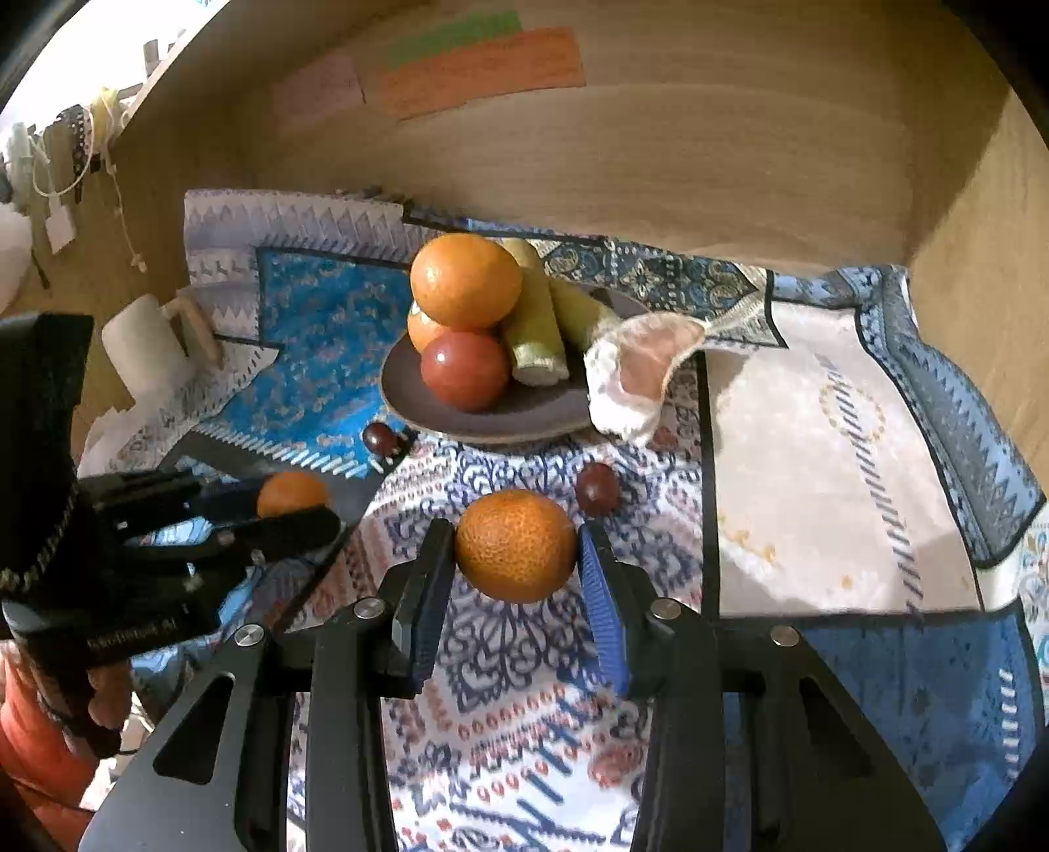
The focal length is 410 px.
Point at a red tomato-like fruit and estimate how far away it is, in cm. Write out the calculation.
Position in the image: (464, 371)
Edge pixels: (437, 338), (497, 400)
Span in the image = sqrt((497 - 437)^2 + (400 - 338)^2) = 86 px
Actual span ≈ 4.9 cm
Distance = focal length * actual span / span in the image = 410 * 4.9 / 86 = 23.4 cm
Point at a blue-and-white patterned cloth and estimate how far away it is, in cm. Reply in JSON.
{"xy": [525, 715], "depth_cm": 11.2}
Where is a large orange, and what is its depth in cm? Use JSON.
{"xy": [466, 280], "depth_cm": 19.5}
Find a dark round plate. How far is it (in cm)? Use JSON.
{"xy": [486, 420], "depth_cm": 23.1}
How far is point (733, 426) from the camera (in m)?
0.20
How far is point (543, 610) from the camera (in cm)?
14.6
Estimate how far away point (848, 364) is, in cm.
22.4
